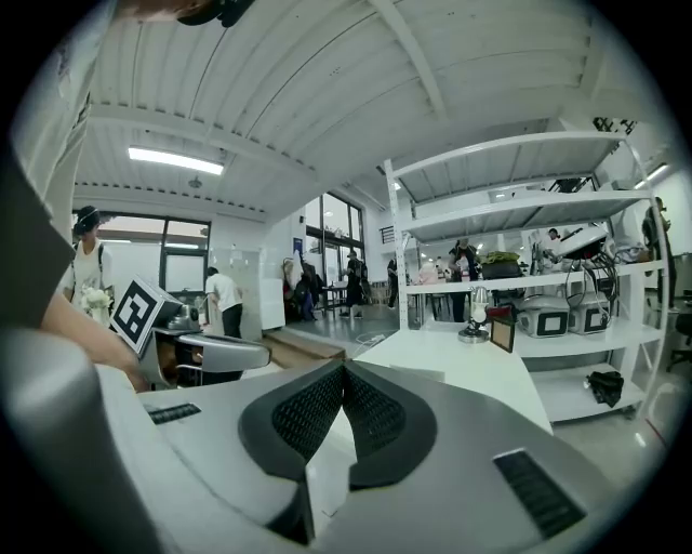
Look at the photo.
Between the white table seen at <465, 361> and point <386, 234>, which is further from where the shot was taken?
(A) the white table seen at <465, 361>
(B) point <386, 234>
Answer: (B)
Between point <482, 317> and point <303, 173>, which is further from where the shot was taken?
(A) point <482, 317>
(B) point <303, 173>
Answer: (B)
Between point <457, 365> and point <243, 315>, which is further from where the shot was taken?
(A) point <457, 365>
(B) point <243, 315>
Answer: (B)
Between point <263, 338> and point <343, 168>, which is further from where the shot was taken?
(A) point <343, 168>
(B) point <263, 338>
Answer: (B)
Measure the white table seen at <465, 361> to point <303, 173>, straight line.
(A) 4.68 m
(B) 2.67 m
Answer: (B)
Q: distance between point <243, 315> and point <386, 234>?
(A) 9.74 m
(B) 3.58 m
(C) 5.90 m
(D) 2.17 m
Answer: (C)
